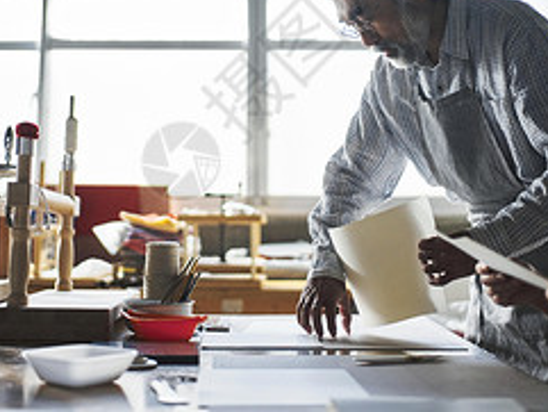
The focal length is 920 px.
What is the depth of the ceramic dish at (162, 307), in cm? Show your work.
Edges: (122, 306), (193, 309)
Actual size ≈ 12.0 cm
Size in pixels = √((193 - 122)² + (309 - 306)²) = 71 px
Depth = focal length · actual size / size in pixels = 920 · 12.0 / 71 = 155.5 cm
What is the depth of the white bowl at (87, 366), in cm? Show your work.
Edges: (25, 362), (137, 353)
Actual size ≈ 13.1 cm
Size in pixels = √((137 - 25)² + (362 - 353)²) = 112 px
Depth = focal length · actual size / size in pixels = 920 · 13.1 / 112 = 107.6 cm
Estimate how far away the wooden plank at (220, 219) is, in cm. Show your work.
Edges: (178, 219), (264, 219)
Actual size ≈ 33.0 cm
Size in pixels = 264 - 178 = 86 px
Depth = focal length · actual size / size in pixels = 920 · 33.0 / 86 = 353.0 cm
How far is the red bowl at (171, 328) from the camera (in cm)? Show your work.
Edges: (125, 319), (206, 319)
Actual size ≈ 13.0 cm
Size in pixels = 206 - 125 = 81 px
Depth = focal length · actual size / size in pixels = 920 · 13.0 / 81 = 147.7 cm
